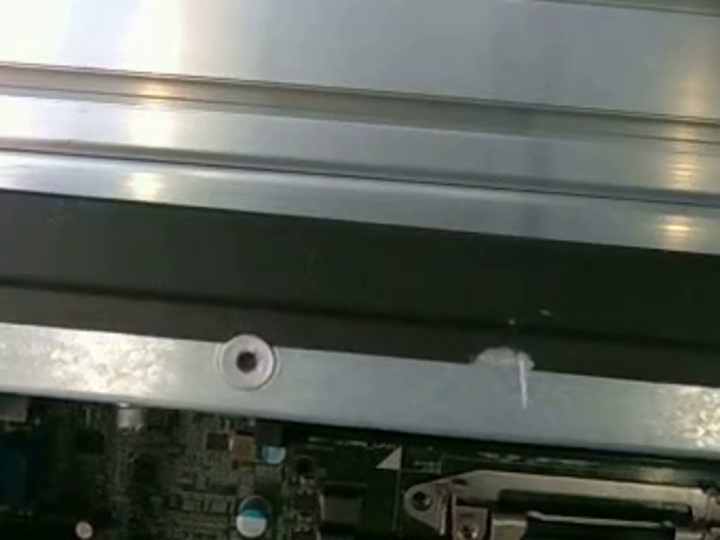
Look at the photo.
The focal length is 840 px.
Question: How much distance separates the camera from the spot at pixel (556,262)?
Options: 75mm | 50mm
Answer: 75mm

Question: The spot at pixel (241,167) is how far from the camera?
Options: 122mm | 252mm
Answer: 252mm

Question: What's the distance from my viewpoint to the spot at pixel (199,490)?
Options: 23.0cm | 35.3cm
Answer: 23.0cm

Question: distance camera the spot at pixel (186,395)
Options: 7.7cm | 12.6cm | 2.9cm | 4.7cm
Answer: 7.7cm

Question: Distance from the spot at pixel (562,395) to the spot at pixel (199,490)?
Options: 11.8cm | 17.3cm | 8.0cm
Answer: 17.3cm

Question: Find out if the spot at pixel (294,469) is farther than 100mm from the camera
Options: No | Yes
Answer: Yes

